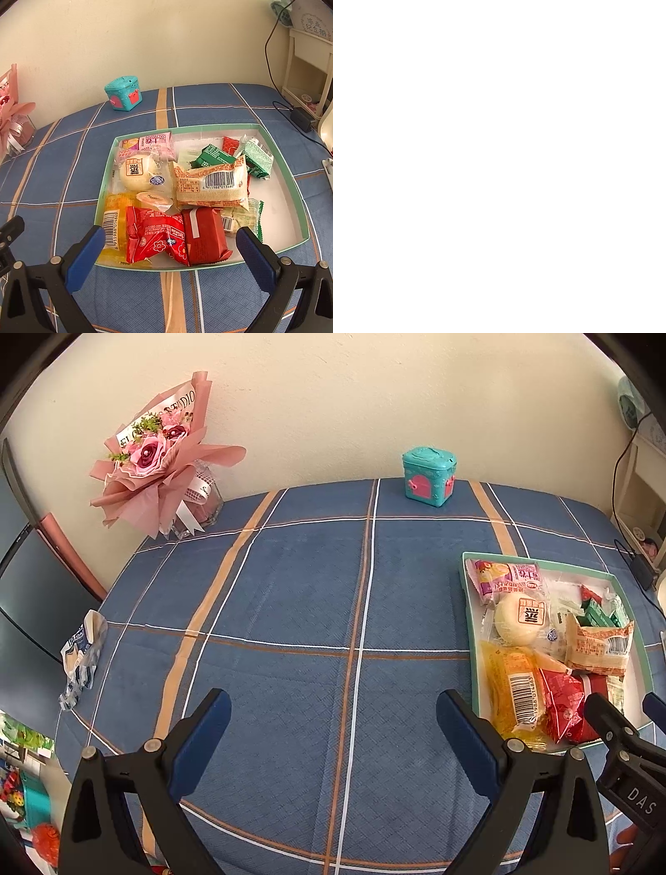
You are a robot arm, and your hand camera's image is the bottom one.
Question: What's the camera's distance to the blue plaid tabletop at (291, 605)?
Answer: It's roughly 31.1 centimeters from the lens.

Question: Which one is less deep in the scene, the round white bun at (518, 621) or the pink packet at (506, 579)?
Answer: The round white bun.

Question: Find the distance between the pink bouquet at (159, 458) and the camera.
Answer: About 28.6 centimeters from the camera.

Question: From the camera's viewpoint, is the teal box at (429, 475) closer in than the yellow packet at (515, 692)?
Answer: no

Question: Which is closer to the camera if you compare point (298, 801) and the green-rimmed tray at (469, 600)?
Answer: Point (298, 801) is nearer the lens.

Question: Point (350, 613) — depth?
Answer: About 28.8 centimeters.

